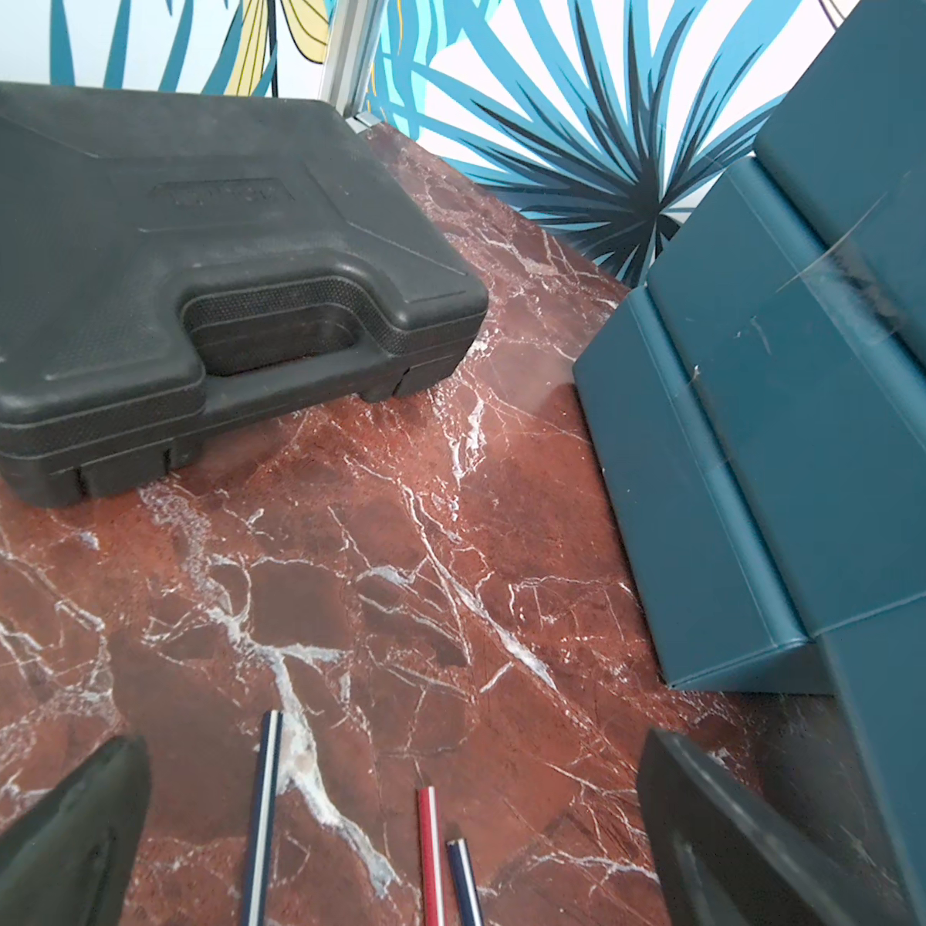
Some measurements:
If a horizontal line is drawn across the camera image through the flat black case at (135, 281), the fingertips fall below it.
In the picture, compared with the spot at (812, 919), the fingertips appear higher.
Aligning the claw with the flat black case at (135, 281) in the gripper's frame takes 10.0 cm left and 5.6 cm up.
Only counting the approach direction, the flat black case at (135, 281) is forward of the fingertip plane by 14.6 cm.
